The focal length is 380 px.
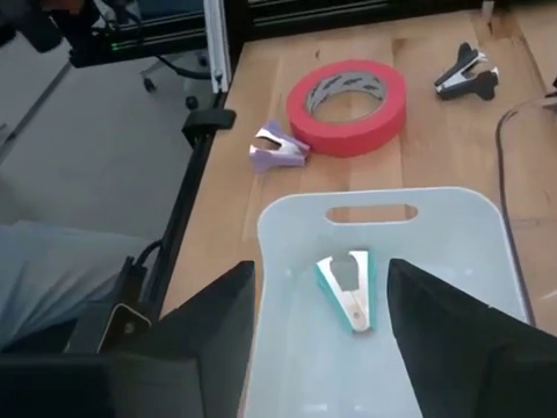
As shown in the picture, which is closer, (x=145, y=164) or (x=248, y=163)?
(x=248, y=163)

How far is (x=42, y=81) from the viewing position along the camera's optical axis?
2.281m

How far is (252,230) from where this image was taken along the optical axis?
331 mm

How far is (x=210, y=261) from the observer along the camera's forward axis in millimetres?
322

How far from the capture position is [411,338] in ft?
0.287

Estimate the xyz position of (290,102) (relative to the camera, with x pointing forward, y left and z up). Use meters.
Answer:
(0.385, -0.013, 0.109)

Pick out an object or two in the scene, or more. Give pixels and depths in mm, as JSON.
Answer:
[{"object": "teal staple remover", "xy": [348, 288], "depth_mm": 259}]

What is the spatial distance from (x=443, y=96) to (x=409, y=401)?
11.15 inches

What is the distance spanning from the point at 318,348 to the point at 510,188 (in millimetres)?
199

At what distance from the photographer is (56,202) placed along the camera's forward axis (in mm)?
1591

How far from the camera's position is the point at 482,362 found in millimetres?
61

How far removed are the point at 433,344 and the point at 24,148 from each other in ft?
7.438

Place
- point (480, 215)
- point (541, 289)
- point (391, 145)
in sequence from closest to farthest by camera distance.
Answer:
point (480, 215) → point (541, 289) → point (391, 145)

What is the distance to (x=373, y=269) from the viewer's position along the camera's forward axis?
264 mm

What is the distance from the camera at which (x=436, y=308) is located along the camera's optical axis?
7.6cm

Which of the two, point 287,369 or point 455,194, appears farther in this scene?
point 287,369

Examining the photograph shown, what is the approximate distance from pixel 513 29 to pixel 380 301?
361 mm

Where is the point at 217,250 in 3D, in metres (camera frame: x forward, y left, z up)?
(0.328, 0.052, -0.036)
